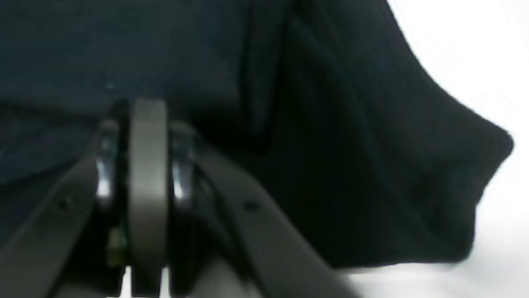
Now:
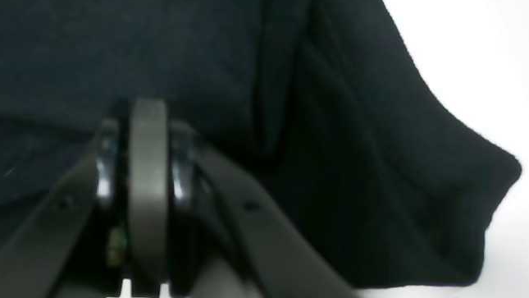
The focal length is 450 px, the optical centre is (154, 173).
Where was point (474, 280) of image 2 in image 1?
[465, 256]
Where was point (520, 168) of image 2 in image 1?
[512, 143]
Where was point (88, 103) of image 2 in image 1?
[79, 89]
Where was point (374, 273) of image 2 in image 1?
[364, 251]
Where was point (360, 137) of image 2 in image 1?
[354, 119]
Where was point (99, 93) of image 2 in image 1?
[90, 79]
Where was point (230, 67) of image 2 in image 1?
[221, 50]
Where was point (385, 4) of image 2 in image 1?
out of view
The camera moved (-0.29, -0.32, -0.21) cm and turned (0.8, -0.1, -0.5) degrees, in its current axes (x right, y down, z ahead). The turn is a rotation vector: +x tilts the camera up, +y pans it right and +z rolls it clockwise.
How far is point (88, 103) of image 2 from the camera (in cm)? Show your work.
In image 1: (79, 89)
Lens distortion: small
Corrected for the turn = (79, 89) rotated by (-0.8, 0.1, 0.5) degrees = (81, 95)
Shift in y = 95 - 103 = -8 px, too small to triangulate
Depth by eye ~ 19.4 cm
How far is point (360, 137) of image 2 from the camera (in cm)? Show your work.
In image 1: (354, 119)
Lens distortion: small
Corrected for the turn = (354, 119) rotated by (-0.8, 0.1, 0.5) degrees = (355, 127)
Shift in y = 127 - 137 = -10 px
Pixels from centre = 127 - 173 = -46 px
Depth = (focal length * move down - pixels from centre * move ahead) / shift = (450 * (-0.32) - (-46) * (-0.21)) / (-10) = (-144 - 9.66) / (-10) = -153.66 / (-10) = 15.4 cm
